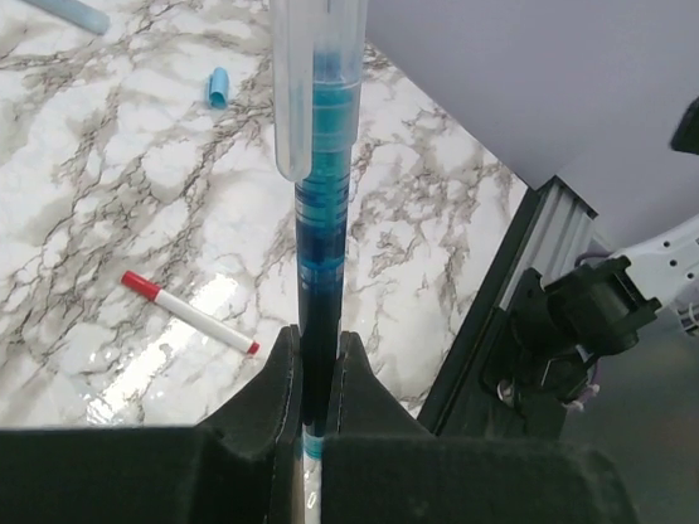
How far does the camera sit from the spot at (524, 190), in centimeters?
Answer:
72.9 cm
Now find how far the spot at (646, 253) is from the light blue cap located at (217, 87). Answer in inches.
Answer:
17.7 in
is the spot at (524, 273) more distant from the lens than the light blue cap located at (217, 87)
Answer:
Yes
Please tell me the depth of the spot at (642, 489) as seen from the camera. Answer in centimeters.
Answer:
55.3 cm
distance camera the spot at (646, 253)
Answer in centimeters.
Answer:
45.0 cm
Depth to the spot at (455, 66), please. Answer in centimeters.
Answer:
73.7 cm
